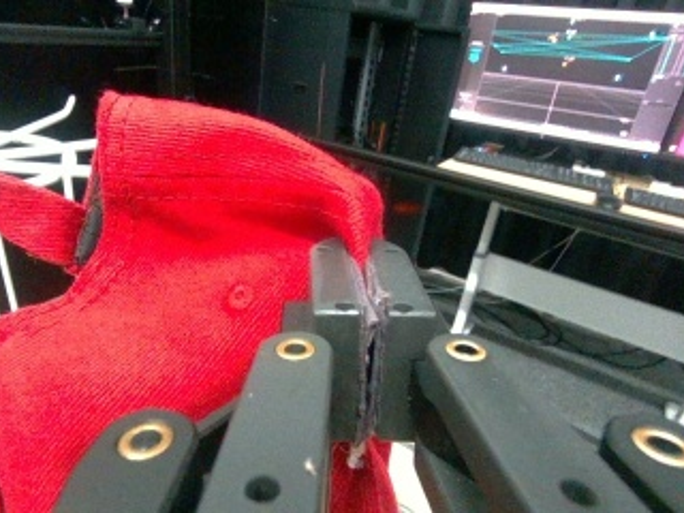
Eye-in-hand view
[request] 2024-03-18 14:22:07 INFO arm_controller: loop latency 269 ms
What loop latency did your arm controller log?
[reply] The arm controller logged a loop latency of 269 ms.
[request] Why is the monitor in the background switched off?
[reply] The monitor isn't off; it is lit and showing some graphics on its screen.
[request] Pick the farther one: the spot at pixel 159,152 or the spot at pixel 627,133.
[reply] The spot at pixel 627,133
[request] camera to the keyboard at 535,172 distance pls
Answer in m. Roughly is fine.
[reply] 1.4 metres
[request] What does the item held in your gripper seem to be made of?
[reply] Woven fabric
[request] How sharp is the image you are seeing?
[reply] The image is somewhat soft and grainy, with the background looking less clear than the gripper.
